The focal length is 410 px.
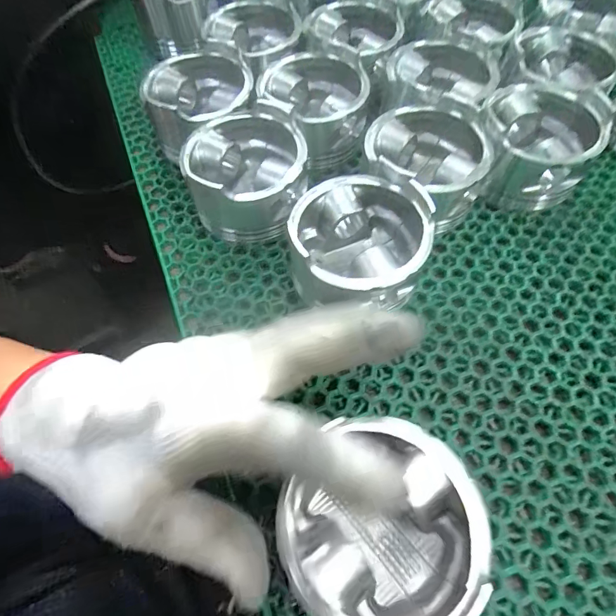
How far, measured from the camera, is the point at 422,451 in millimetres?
174

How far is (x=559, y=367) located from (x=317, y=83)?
265 mm

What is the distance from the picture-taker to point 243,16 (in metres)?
0.35

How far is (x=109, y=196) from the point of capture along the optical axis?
61.3 centimetres

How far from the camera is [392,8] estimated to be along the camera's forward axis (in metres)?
0.33

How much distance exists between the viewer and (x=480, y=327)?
0.25m

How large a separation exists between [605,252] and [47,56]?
1.773ft

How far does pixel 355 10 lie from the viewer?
0.34 meters

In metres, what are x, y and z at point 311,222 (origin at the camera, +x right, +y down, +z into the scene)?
(0.002, -0.053, 0.253)

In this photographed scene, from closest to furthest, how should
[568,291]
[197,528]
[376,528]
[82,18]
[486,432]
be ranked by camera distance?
[197,528] → [376,528] → [486,432] → [568,291] → [82,18]

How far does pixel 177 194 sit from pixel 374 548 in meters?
0.26

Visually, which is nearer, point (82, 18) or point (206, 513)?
point (206, 513)

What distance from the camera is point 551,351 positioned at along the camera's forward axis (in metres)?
0.24

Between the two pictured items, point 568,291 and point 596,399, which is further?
point 568,291

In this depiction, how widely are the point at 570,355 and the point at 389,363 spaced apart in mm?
104

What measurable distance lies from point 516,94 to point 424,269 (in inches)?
5.56

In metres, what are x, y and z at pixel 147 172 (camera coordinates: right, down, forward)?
(-0.124, -0.105, 0.318)

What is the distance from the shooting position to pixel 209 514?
0.16 meters

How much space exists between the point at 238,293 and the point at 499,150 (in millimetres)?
191

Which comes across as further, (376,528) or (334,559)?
(376,528)

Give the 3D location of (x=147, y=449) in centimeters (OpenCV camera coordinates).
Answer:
(-5.7, 5.1, 14.7)

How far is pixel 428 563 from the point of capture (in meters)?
0.18

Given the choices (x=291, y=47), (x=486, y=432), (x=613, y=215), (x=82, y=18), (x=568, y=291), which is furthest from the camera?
(x=82, y=18)
